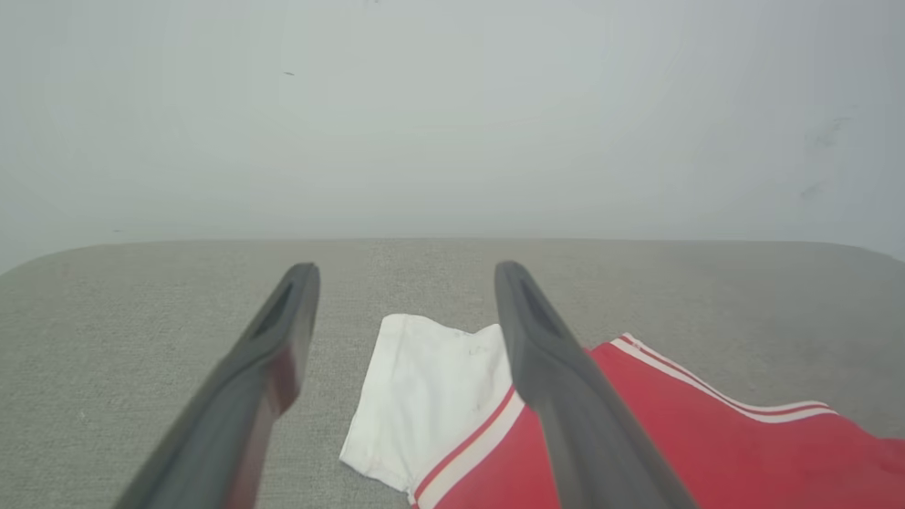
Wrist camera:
(1) The white sleeve: how wide?
Options: 81 mm | 165 mm | 40 mm
Solution: 81 mm
